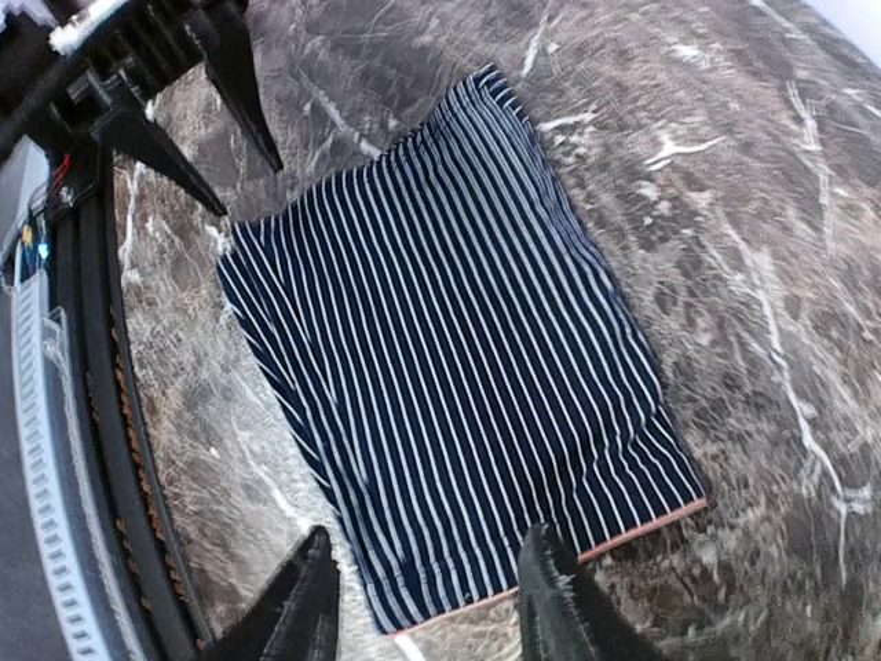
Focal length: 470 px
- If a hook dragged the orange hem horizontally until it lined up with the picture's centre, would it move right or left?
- left
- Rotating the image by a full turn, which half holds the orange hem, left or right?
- right
